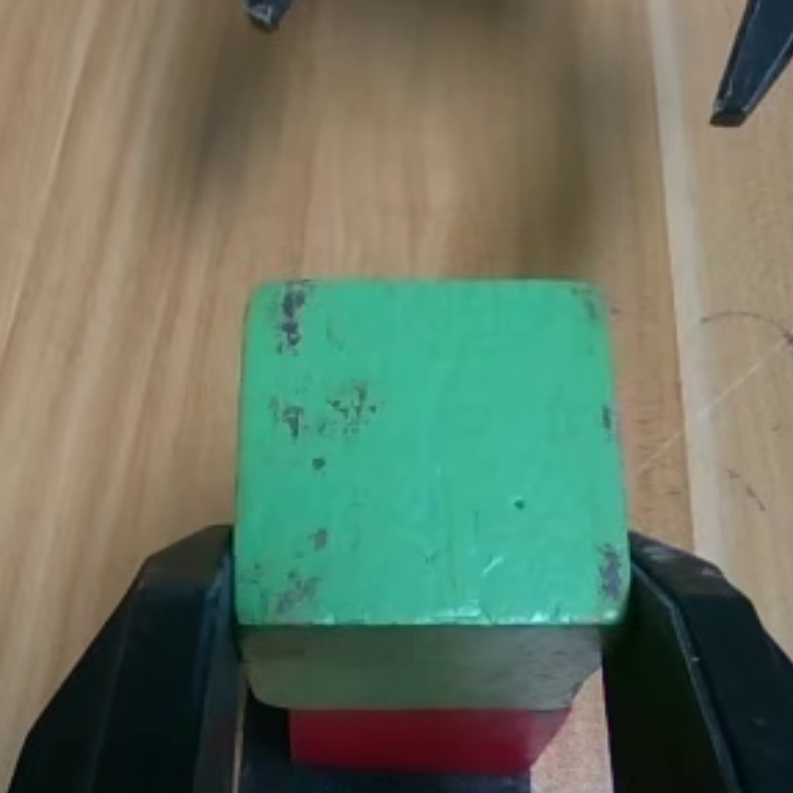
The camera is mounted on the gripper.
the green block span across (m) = 0.039
